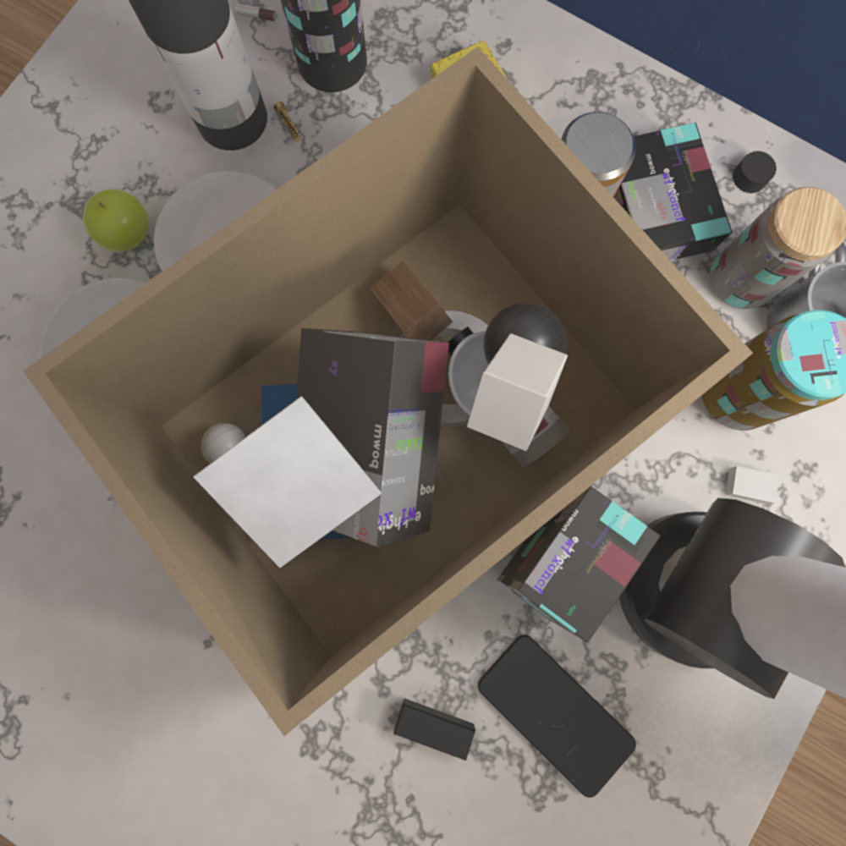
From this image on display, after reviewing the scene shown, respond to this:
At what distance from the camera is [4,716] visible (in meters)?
0.650

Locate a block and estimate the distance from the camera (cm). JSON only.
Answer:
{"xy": [435, 729], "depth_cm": 62.4}

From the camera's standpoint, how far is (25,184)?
0.740 meters

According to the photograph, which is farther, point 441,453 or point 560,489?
point 441,453

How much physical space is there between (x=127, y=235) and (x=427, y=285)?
29.9cm

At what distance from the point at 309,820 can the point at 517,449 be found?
38.4cm

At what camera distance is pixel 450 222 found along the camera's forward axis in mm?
730

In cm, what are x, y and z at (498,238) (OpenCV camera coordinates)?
(7.6, -18.5, 70.6)

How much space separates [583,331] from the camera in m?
0.679

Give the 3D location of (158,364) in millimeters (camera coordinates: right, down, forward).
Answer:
(-218, -49, 580)

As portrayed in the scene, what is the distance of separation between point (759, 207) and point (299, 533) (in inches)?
22.86

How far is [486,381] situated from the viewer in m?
0.483

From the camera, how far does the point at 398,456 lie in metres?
0.539

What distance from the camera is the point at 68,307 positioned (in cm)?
69.6

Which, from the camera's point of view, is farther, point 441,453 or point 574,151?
point 441,453

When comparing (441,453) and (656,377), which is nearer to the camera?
(656,377)

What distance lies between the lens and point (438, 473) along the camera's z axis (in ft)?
2.252

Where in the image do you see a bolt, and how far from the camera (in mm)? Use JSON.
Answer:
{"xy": [287, 120], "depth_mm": 743}

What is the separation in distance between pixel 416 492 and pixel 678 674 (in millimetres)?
316
